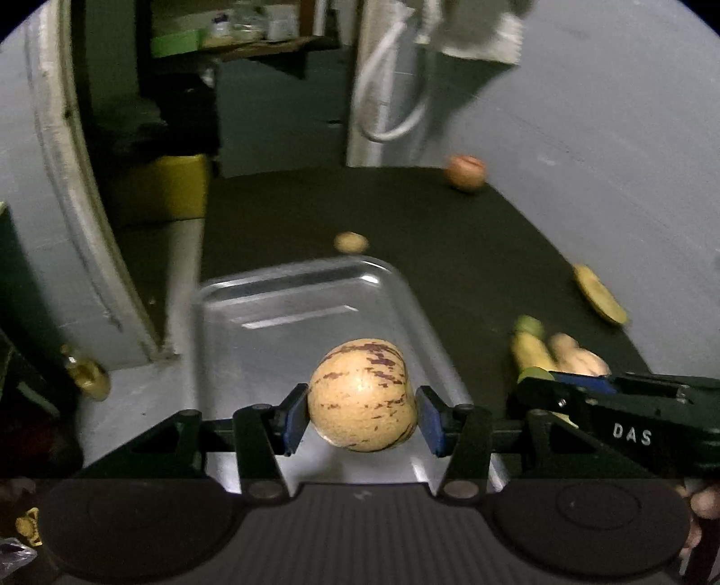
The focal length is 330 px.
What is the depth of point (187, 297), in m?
1.233
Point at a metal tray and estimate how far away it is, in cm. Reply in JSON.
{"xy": [266, 326], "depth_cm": 28.6}
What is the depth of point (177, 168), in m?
1.312
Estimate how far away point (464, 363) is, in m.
0.285
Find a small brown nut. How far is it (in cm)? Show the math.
Position in the image: (348, 242)
Edge pixels: (334, 242), (368, 242)
Size in the image = 368 − 334 = 34 px
Actual size ≈ 3.7 cm
Distance = focal length × actual size / size in the image = 330 × 3.7 / 34 = 35.9 cm
